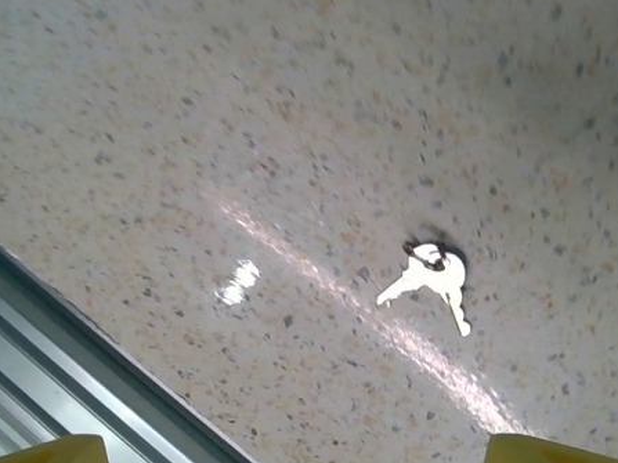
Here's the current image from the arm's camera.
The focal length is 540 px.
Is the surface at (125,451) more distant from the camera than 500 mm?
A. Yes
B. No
B.
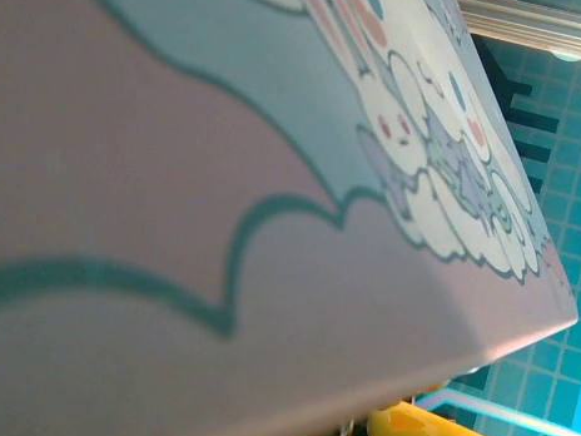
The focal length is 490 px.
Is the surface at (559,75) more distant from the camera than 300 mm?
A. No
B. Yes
B.
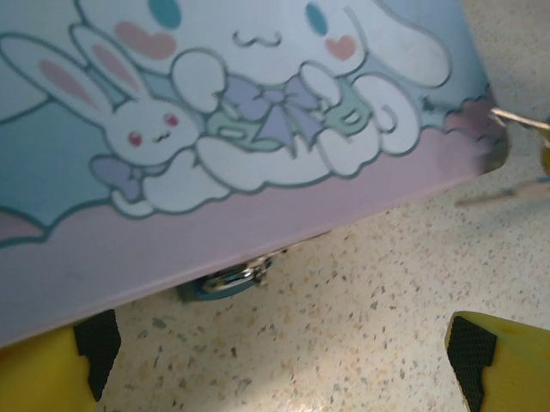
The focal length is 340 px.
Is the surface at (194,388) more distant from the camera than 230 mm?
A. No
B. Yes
A.
